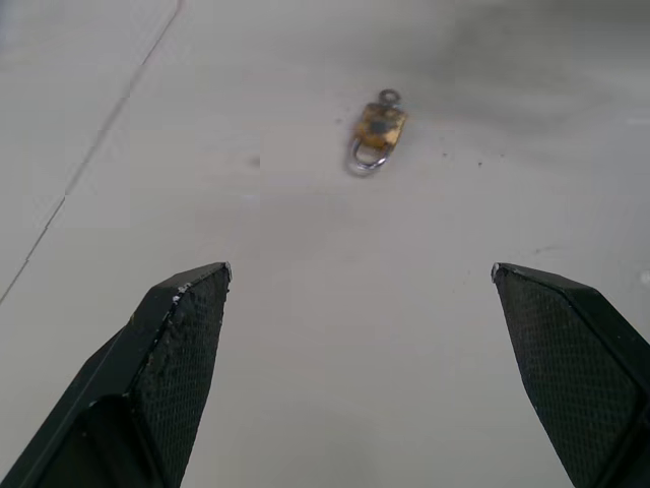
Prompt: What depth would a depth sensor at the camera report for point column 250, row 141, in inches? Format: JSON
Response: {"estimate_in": 8.5}

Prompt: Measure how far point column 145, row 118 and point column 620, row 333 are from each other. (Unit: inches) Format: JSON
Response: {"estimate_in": 9.4}

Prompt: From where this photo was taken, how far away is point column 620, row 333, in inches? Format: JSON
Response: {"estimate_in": 2.5}

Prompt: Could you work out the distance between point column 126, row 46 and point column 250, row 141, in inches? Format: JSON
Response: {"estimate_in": 4.5}

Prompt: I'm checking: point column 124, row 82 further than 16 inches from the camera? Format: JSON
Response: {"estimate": false}

